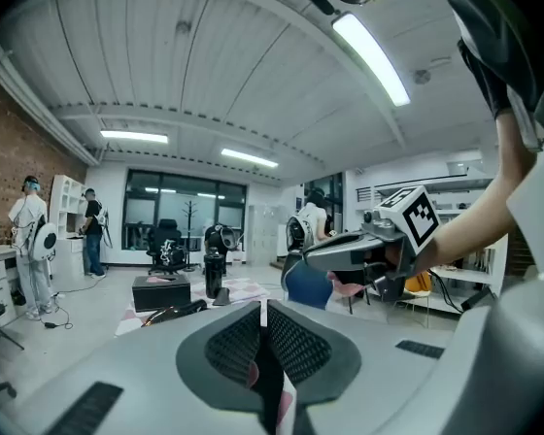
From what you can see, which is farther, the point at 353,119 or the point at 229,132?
the point at 229,132

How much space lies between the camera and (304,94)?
5.526ft

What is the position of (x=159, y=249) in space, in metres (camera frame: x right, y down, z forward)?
(-1.940, 0.526, 2.118)

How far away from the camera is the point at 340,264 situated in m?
0.182

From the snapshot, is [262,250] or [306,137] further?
[262,250]

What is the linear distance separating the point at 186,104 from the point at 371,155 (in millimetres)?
3662

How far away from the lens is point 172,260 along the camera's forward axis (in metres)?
2.061

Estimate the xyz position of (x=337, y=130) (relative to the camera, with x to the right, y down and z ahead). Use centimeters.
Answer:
(117.0, -155.4, 233.4)

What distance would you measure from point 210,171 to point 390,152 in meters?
4.442

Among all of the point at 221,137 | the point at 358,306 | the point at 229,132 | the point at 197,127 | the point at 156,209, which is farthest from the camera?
the point at 156,209

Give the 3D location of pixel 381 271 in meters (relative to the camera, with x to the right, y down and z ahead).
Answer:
(0.153, 0.072, 0.171)

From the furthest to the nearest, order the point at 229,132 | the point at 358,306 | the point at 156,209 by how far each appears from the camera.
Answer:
the point at 156,209 > the point at 229,132 > the point at 358,306

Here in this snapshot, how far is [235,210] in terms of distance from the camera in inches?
176.52

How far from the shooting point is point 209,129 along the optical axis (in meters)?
2.171

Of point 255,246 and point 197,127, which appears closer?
point 197,127

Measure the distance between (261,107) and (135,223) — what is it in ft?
13.009

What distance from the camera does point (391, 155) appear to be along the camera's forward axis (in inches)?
102.81

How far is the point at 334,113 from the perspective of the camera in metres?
1.946

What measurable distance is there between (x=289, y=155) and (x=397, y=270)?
3322 millimetres

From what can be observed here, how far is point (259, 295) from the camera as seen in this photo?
62.6 cm

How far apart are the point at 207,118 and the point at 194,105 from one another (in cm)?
35.5

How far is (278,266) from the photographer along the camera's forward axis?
3996 mm

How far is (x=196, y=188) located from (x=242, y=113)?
266.4 cm
